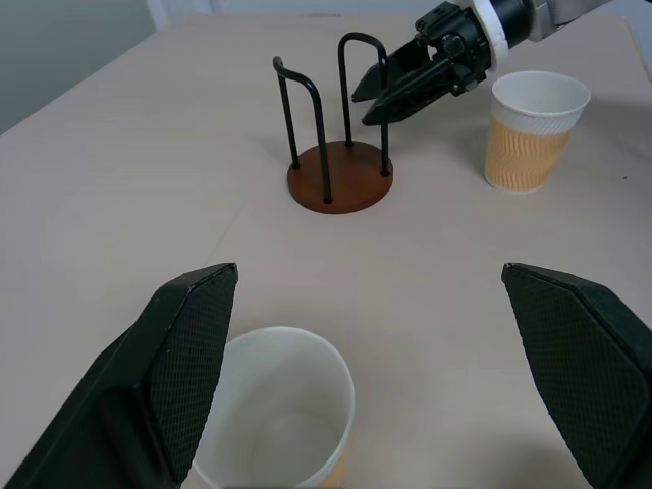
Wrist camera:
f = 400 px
Input: What's the distance to the point at (280,348) from the camera position?
a) 6 centimeters b) 20 centimeters c) 36 centimeters d) 11 centimeters
Output: b
Input: how far is the point at (612,406) from the point at (309,378) in real life
a) 16 centimeters b) 30 centimeters
Output: a
Input: Of the point at (245,194) and the point at (612,406), which is a longer way from the camera?
a) the point at (612,406) b) the point at (245,194)
Output: b
Input: Compute the depth difference, the point at (309,378) minus the point at (621,471).
a) 29 centimeters b) 15 centimeters
Output: b
Input: Tell me the distance from the viewpoint to the point at (456,222).
a) 21 centimeters b) 13 centimeters c) 35 centimeters d) 57 centimeters
Output: c
Input: what depth is the point at (149,349) at
a) 10 centimeters b) 25 centimeters c) 6 centimeters d) 16 centimeters
Output: c
Input: What distance is there between the point at (280,348) and the point at (456,222)?
a) 14 centimeters b) 21 centimeters
Output: b
